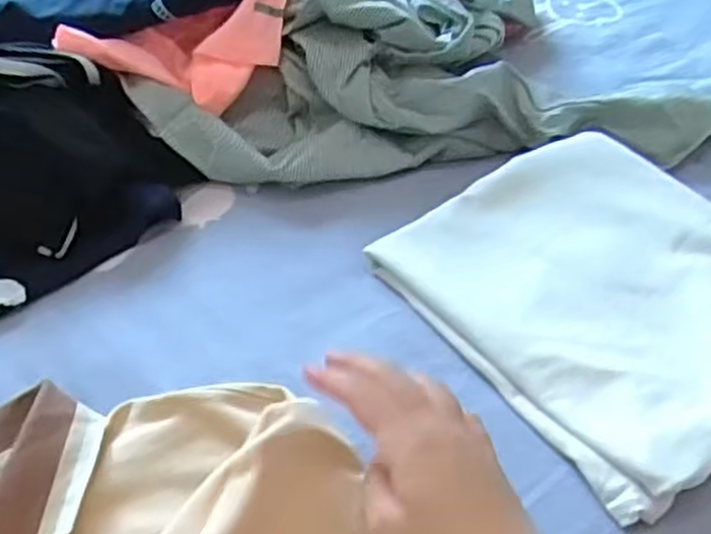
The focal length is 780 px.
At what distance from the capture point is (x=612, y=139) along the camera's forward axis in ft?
1.913

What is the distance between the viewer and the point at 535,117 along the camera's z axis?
1.996 feet

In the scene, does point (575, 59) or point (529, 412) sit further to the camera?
point (575, 59)

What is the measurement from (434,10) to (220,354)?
0.360 m

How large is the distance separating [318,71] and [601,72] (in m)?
0.281

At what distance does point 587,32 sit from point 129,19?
431 millimetres

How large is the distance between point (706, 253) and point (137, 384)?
373mm

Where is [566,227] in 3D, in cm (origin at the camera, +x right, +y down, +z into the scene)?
(14.5, -2.7, 53.3)

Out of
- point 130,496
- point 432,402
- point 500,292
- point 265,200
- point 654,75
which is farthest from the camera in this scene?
point 654,75

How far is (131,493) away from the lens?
0.428 metres

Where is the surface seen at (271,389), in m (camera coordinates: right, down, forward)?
(-0.050, 0.073, 0.468)

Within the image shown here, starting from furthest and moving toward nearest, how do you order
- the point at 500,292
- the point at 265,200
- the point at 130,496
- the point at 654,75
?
the point at 654,75
the point at 265,200
the point at 500,292
the point at 130,496

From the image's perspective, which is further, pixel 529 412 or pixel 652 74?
pixel 652 74

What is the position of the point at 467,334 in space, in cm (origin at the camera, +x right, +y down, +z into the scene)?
(6.9, 4.2, 48.1)

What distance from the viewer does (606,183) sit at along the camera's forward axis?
0.557 m

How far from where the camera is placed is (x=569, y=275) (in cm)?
50.3

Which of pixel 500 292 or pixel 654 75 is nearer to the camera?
pixel 500 292

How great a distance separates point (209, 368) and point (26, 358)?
0.120 m

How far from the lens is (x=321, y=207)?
0.597m

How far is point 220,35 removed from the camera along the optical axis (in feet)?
2.081

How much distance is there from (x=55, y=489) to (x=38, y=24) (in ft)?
1.286

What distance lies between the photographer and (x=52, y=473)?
42.3cm

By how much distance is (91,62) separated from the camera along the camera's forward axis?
0.615m
